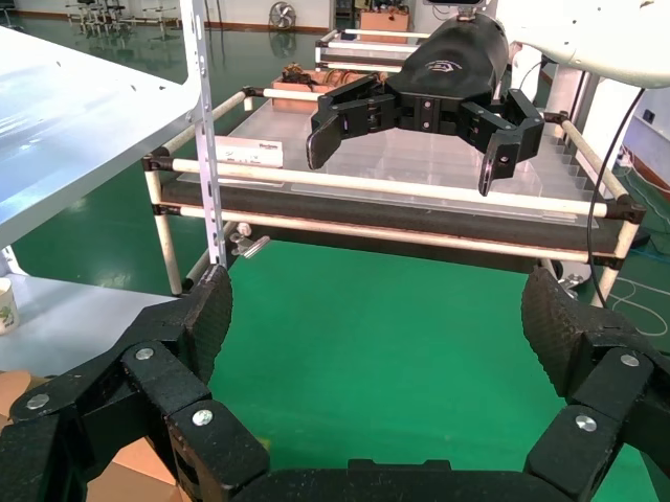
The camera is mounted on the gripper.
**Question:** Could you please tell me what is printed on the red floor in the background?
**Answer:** The floor in the background is green, not red, and no printing is visible on it.

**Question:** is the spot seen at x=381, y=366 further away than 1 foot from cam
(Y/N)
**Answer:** Y

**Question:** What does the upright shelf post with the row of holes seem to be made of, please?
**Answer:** Painted metal

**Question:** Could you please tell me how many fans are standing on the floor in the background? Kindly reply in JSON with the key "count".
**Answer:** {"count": 1}

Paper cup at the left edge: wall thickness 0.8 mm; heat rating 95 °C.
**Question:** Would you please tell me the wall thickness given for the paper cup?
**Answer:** 0.8 mm

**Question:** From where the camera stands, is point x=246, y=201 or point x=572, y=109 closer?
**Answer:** Point x=246, y=201 and point x=572, y=109 differ in depth, and the closer of them is point x=246, y=201.

